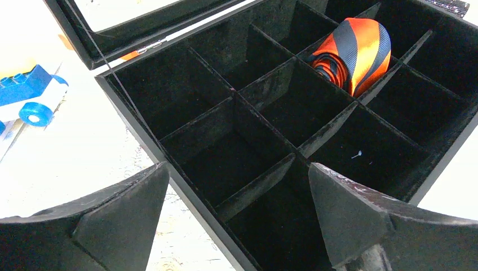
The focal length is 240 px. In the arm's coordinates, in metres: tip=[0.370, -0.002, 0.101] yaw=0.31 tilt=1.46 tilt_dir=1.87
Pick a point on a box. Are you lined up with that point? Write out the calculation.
Box: pixel (231, 111)
Where the gripper would land if it went straight down: (235, 188)
Error right in the image ~ -0.004 m
Error up in the image ~ 0.082 m
Image right, in the arm's axes = (cos(yaw), sin(yaw)) = (cos(0.31), sin(0.31)) = (0.952, 0.305)
Image up, in the arm's axes = (-sin(yaw), cos(yaw)) = (-0.305, 0.952)
Move = error right * image right + error up * image up = -0.004 * (0.952, 0.305) + 0.082 * (-0.305, 0.952) = (-0.029, 0.077) m
Target = tip + move = (0.370, -0.002) + (-0.029, 0.077) = (0.341, 0.075) m
Length of the move = sqrt((-0.029)**2 + 0.077**2) = 0.082 m
Lined up (within 0.02 m)? 0.082 >= 0.02, so no
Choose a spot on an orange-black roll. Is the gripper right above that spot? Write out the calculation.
Orange-black roll: pixel (350, 58)
Where the gripper would land if it went straight down: (235, 188)
Error right in the image ~ 0.103 m
Error up in the image ~ 0.113 m
Image right, in the arm's axes = (cos(yaw), sin(yaw)) = (cos(0.31), sin(0.31)) = (0.952, 0.305)
Image up, in the arm's axes = (-sin(yaw), cos(yaw)) = (-0.305, 0.952)
Move = error right * image right + error up * image up = 0.103 * (0.952, 0.305) + 0.113 * (-0.305, 0.952) = (0.064, 0.139) m
Target = tip + move = (0.370, -0.002) + (0.064, 0.139) = (0.434, 0.137) m
Length of the move = sqrt(0.064**2 + 0.139**2) = 0.153 m
Lined up (within 0.02 m)? 0.153 >= 0.02, so no
